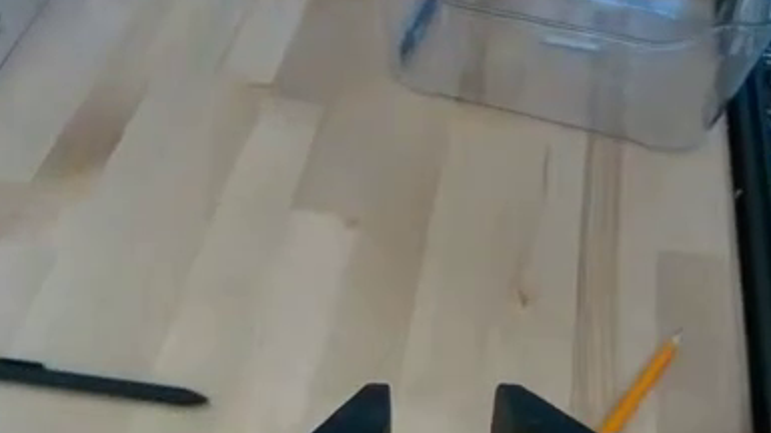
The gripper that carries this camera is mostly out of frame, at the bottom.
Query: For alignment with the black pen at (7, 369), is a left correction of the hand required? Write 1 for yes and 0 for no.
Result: 1
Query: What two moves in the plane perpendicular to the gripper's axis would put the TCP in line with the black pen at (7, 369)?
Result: left: 230 millimetres, down: 106 millimetres
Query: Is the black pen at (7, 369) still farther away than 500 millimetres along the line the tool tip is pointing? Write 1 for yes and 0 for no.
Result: 0
